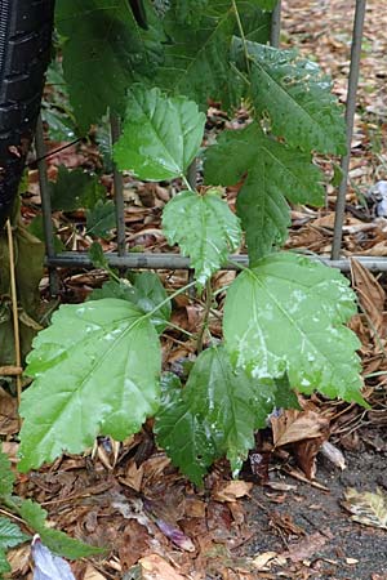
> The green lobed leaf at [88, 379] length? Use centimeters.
Roughly 14.2 centimeters
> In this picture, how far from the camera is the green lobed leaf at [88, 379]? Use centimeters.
Roughly 95.7 centimeters
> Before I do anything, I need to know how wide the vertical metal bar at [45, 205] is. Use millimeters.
Roughly 9 millimeters
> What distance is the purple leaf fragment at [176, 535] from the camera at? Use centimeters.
Roughly 110.1 centimeters
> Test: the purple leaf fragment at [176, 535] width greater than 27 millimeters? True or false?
False
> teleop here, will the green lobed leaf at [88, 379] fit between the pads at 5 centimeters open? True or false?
False
